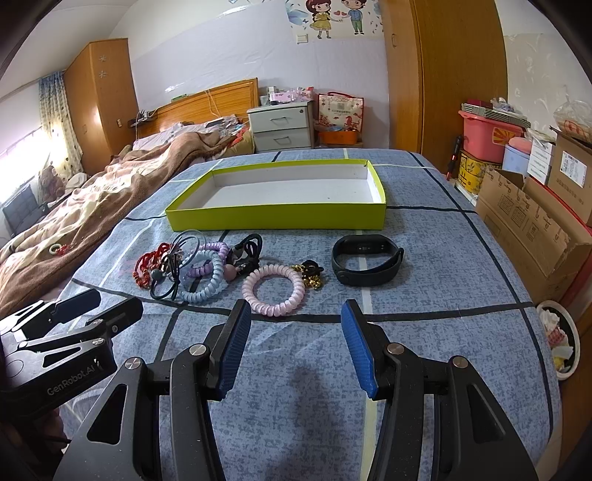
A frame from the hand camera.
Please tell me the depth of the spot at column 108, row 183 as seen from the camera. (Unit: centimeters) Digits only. 96.4
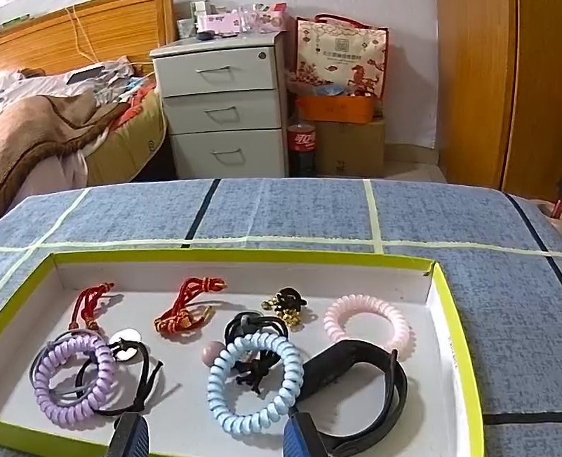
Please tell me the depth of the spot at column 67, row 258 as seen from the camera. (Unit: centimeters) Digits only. 29.3
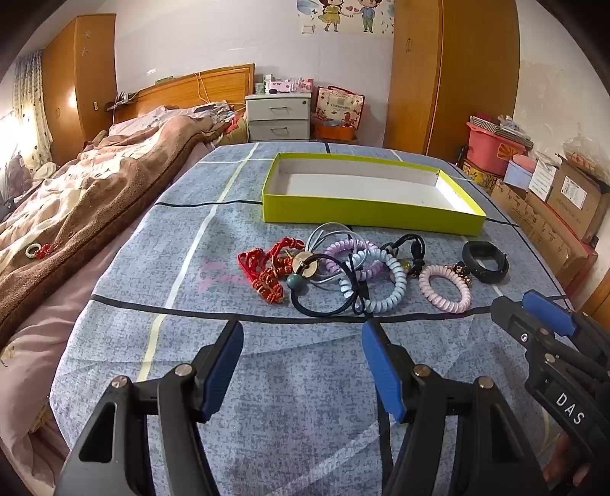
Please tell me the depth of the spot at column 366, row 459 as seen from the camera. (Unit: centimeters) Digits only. 9.0
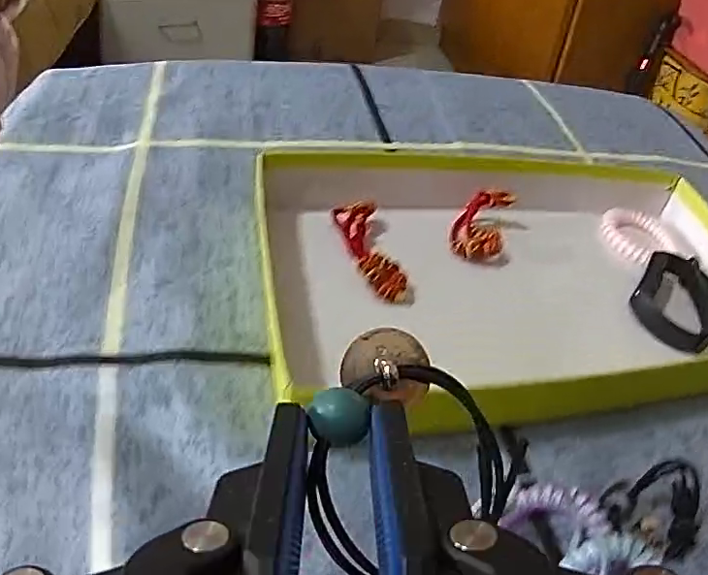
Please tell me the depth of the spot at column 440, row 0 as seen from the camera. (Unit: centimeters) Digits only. 177.5
